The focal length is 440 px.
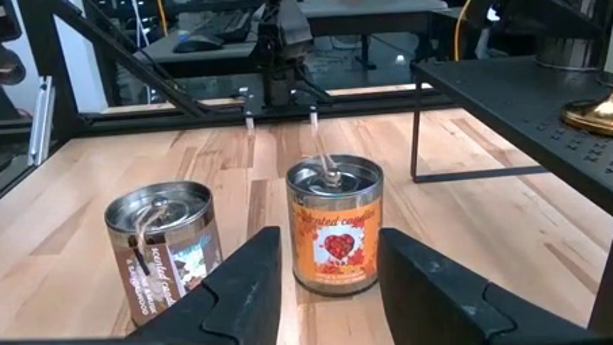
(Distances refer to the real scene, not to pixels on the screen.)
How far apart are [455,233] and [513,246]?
5.2 cm

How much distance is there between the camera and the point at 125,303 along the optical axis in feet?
1.170

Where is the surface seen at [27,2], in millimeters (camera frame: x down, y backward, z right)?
(-266, -659, -434)

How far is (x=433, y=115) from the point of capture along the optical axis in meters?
0.774

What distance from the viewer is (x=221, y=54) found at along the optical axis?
1.060 m

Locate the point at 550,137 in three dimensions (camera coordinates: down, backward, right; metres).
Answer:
(-0.020, -0.259, 0.141)

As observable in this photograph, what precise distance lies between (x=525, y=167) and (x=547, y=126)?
0.310 meters

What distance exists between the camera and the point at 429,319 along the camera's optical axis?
76mm

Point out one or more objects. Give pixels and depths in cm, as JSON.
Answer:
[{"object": "red-labelled candle tin", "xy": [336, 225], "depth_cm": 32.6}]

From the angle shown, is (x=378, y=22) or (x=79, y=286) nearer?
(x=79, y=286)

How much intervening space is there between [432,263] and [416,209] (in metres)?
0.406

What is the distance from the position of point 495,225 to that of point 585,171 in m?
0.238

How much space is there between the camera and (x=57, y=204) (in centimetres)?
53.1

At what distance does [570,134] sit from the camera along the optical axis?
26.3cm

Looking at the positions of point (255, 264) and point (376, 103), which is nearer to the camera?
point (255, 264)

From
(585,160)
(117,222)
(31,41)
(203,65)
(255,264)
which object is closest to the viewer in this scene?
(255,264)

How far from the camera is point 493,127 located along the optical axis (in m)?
0.309

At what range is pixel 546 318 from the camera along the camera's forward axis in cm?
6.3
